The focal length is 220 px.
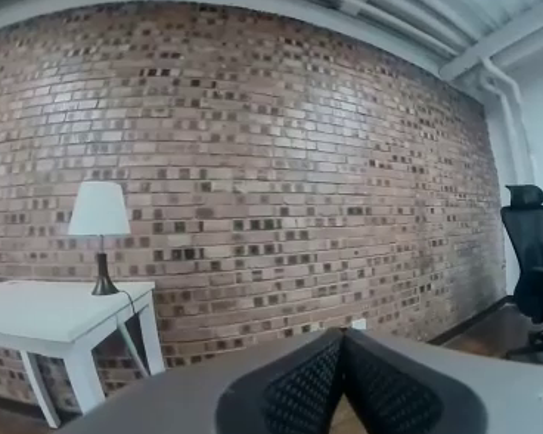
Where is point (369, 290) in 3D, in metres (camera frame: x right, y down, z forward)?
(0.544, 0.430, 1.149)

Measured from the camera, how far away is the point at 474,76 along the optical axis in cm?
133.2

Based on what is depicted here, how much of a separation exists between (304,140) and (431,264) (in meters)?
1.205

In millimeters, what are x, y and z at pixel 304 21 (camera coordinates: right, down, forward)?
(138, -1367, 1257)

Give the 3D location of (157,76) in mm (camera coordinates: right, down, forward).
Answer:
(-632, -710, 1053)

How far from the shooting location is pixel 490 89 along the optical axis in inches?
49.60

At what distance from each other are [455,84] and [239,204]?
2383 millimetres

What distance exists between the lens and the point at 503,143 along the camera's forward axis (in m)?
1.466

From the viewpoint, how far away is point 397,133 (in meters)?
1.306

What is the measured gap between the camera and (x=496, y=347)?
0.881 metres

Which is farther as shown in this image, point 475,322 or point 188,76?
point 475,322

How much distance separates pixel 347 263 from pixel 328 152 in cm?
63.1

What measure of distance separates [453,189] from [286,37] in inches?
66.48

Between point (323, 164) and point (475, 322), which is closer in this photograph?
point (323, 164)

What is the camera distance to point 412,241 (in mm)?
1242

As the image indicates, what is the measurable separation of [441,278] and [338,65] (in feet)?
5.577

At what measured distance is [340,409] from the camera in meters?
0.891

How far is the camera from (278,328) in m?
1.041

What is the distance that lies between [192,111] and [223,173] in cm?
35.7

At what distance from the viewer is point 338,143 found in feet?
3.952
